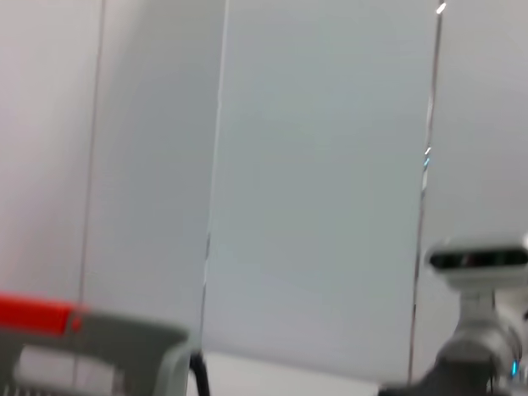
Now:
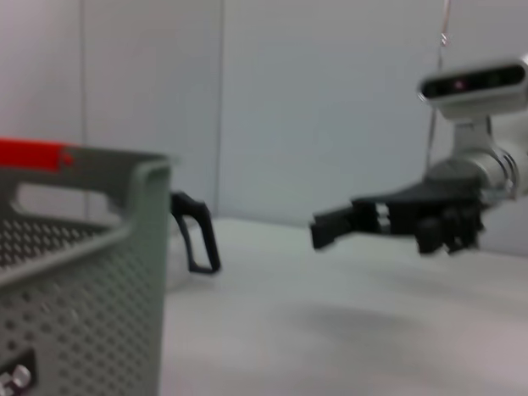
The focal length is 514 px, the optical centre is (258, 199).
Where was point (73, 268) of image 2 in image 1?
out of view
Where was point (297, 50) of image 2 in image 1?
[287, 187]
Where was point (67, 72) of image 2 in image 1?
[71, 216]
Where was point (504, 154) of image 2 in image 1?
[510, 328]
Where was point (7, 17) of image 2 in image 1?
[20, 168]
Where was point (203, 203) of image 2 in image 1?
[200, 353]
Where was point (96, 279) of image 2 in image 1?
out of view
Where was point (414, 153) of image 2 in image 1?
[402, 291]
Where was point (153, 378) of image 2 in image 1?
out of view
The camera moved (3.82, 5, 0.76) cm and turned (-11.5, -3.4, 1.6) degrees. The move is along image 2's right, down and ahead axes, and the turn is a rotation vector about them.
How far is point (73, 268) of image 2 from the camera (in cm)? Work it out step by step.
Same point in image 1: out of view, so can't triangulate
Depth ≈ 26.3 cm
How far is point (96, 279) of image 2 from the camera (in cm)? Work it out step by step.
Same point in image 1: out of view, so can't triangulate
Depth ≈ 28.2 cm
